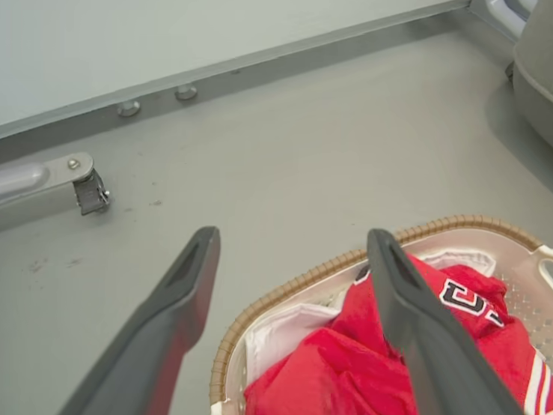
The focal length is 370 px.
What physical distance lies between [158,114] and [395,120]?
1.319 feet

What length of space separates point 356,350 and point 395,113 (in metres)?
0.442

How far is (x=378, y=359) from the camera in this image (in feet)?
0.921

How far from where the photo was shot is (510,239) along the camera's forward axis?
0.304 meters

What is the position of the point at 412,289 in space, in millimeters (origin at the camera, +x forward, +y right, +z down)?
(85, 32, 19)

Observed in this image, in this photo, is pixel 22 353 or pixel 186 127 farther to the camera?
pixel 186 127

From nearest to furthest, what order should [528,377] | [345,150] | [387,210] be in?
[528,377] → [387,210] → [345,150]

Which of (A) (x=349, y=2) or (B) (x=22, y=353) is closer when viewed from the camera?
(B) (x=22, y=353)

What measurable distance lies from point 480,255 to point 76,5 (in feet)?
1.759

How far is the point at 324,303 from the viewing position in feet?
1.035

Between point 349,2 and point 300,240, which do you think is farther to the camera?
point 349,2

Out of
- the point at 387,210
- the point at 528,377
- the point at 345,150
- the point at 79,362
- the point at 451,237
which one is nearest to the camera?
the point at 528,377

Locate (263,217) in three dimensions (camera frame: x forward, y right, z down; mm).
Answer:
(510, -17, 13)

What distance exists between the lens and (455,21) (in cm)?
74.9

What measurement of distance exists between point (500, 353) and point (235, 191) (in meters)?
0.380

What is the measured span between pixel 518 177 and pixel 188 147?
0.501 meters

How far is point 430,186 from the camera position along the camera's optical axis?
52.2cm

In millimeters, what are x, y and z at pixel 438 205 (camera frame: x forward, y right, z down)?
(503, 225, -3)

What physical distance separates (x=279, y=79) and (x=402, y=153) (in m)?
0.265

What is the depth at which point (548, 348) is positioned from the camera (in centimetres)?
30.2

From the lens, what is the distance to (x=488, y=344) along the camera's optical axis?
274 millimetres

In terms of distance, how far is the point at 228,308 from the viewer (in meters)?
0.439

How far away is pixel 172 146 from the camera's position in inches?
23.44
